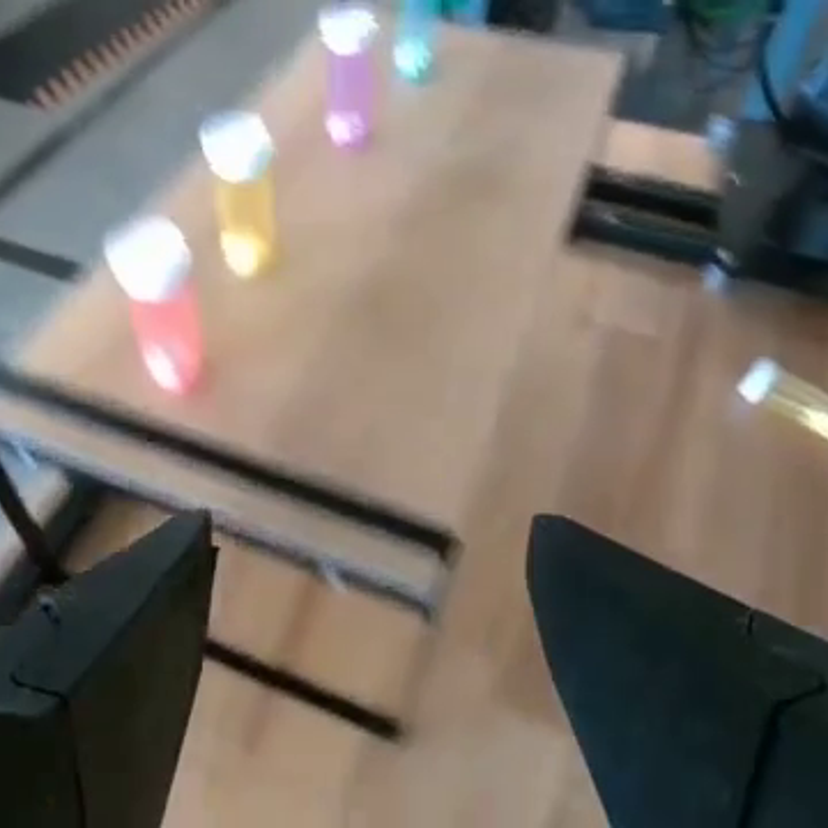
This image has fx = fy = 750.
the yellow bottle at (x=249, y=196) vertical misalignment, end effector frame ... 3.7 cm up
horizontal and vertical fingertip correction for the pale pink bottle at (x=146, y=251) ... 7.0 cm left, 2.2 cm up
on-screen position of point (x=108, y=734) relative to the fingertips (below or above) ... below
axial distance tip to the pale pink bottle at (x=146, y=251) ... 16.6 cm
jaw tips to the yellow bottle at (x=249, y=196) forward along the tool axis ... 23.0 cm
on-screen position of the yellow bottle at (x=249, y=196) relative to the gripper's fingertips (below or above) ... above
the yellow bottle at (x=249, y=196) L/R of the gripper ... left
